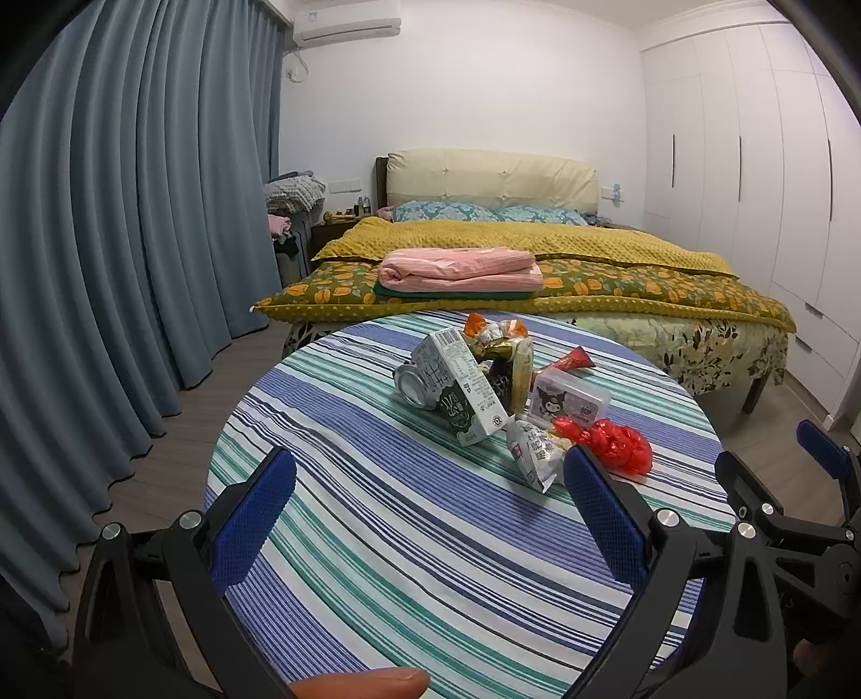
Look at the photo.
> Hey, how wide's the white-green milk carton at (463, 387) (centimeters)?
About 6cm
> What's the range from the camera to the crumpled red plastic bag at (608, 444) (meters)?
About 0.30m
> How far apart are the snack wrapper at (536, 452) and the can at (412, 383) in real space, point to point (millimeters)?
About 172mm
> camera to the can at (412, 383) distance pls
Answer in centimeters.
About 39cm
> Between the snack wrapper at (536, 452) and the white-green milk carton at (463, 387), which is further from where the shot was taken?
The white-green milk carton
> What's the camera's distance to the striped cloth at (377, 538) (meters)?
About 0.25m
